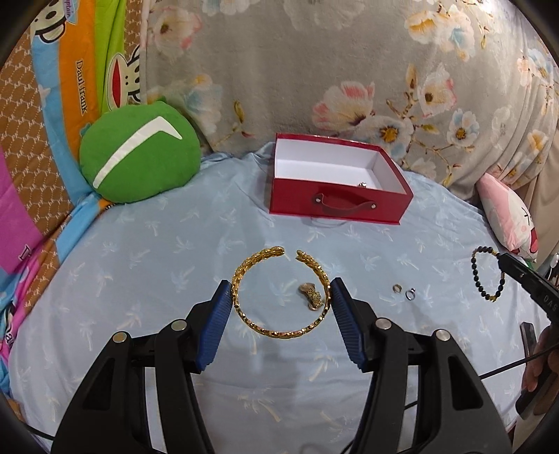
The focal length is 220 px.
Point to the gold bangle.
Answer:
(279, 293)

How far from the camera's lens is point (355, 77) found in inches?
18.19

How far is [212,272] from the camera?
0.33 m

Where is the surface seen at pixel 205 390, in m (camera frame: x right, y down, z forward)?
(-0.084, 0.186, 0.181)

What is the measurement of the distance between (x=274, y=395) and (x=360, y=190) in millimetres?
393

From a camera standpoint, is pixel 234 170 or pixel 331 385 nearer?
pixel 331 385

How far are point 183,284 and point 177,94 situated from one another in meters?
0.55

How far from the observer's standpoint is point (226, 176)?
1.810 feet

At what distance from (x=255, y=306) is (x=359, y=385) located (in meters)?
0.18

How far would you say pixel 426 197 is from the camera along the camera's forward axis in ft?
1.88

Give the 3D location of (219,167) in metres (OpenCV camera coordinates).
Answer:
(-0.173, -0.170, 0.589)

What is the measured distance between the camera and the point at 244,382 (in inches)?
7.76

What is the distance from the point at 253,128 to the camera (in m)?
0.60

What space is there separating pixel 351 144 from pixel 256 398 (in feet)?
2.12

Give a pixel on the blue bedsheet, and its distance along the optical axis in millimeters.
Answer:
(139, 279), 287 millimeters

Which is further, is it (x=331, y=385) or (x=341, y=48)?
(x=341, y=48)

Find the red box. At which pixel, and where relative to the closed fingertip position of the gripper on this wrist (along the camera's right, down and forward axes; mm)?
[335, 196], offset (116, -98, 304)

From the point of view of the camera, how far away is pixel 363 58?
1.360ft

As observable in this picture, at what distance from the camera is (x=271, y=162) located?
0.61 m
